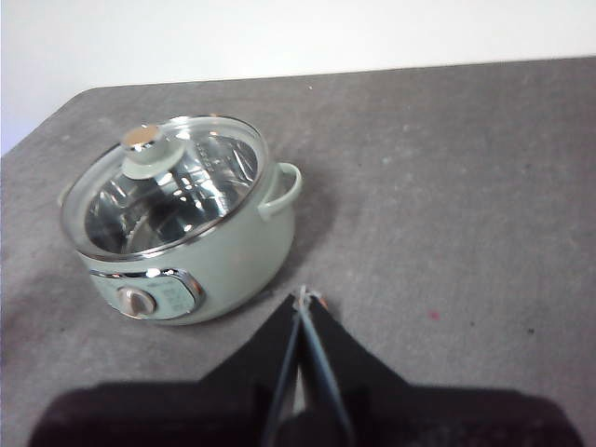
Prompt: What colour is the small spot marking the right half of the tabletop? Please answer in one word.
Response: Red

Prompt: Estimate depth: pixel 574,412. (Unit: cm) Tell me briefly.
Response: Depth: 34.8 centimetres.

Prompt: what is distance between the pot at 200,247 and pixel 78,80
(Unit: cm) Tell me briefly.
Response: Just about 88.9 centimetres.

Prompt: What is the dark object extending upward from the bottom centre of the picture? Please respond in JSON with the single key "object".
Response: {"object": "robot gripper"}

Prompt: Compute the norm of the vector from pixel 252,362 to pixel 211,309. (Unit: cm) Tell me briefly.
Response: Approximately 36.7 centimetres.

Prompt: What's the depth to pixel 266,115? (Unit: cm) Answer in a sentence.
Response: It's 78.2 centimetres away.

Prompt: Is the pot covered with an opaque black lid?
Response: No, the pot is covered with a transparent glass lid.

